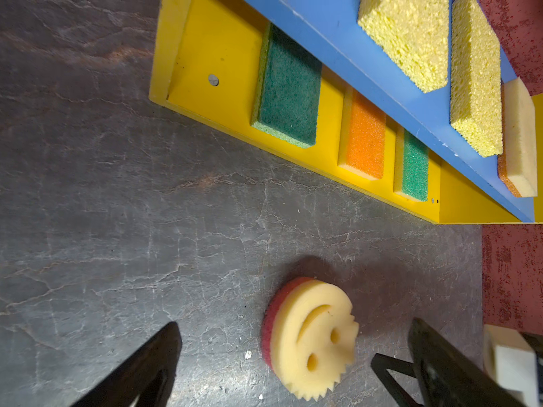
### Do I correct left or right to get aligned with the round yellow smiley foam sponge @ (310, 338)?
right

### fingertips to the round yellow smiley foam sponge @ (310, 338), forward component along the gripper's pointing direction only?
8.1 centimetres

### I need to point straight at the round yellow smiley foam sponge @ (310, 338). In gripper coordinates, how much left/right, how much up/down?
1.7 centimetres right, 12.1 centimetres down

